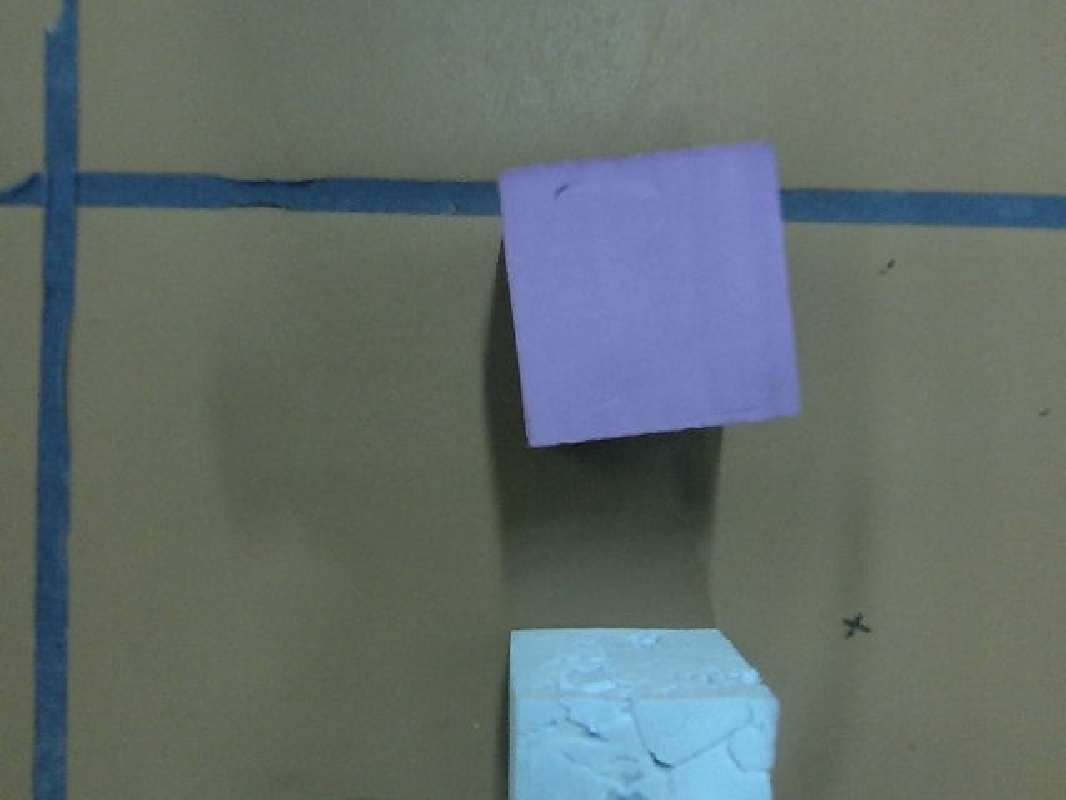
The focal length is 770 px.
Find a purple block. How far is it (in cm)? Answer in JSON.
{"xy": [650, 275], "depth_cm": 19.0}
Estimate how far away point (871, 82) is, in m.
0.243
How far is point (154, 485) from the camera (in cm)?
24.0
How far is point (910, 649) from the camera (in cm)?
23.8
